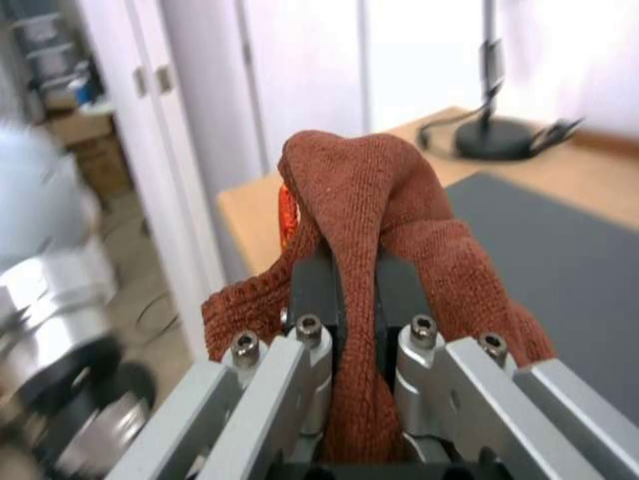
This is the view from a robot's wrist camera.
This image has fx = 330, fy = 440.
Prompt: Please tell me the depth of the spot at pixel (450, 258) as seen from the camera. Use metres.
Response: About 0.119 m

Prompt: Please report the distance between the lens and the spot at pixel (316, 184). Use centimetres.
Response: About 13.9 cm

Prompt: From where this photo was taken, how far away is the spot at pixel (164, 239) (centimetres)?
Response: About 105.2 cm

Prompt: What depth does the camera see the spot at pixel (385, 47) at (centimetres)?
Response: About 99.9 cm

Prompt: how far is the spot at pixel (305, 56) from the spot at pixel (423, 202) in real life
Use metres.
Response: About 0.979 m

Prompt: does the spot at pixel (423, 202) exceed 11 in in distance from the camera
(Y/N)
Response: N

